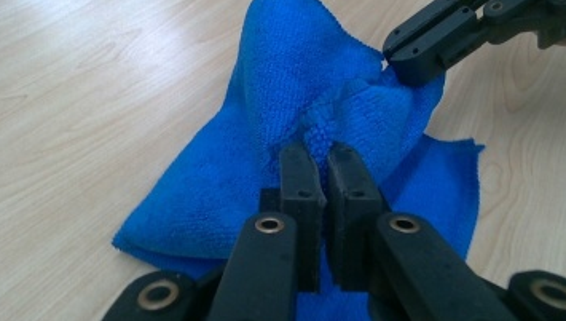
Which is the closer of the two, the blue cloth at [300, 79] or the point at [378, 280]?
the point at [378, 280]
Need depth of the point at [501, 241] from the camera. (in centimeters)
18.5 cm
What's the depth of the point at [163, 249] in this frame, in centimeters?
15.5 cm
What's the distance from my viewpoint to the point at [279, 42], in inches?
5.5 in
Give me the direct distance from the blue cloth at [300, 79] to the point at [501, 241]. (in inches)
5.6 in
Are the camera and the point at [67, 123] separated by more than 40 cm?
no
